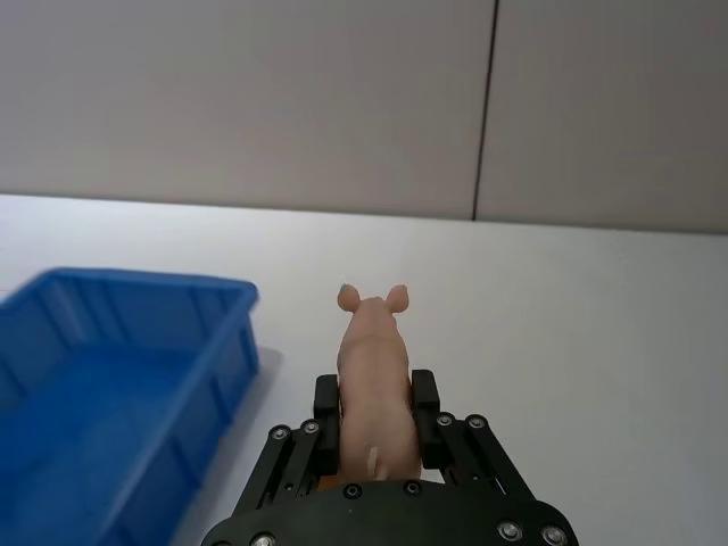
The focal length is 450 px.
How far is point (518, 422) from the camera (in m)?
0.306
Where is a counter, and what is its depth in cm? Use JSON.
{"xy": [569, 319], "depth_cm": 38.8}
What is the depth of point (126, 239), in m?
0.521
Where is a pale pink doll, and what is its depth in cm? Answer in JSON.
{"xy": [373, 364], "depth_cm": 16.5}
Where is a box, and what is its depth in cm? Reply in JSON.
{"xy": [232, 340], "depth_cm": 28.8}
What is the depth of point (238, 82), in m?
0.497
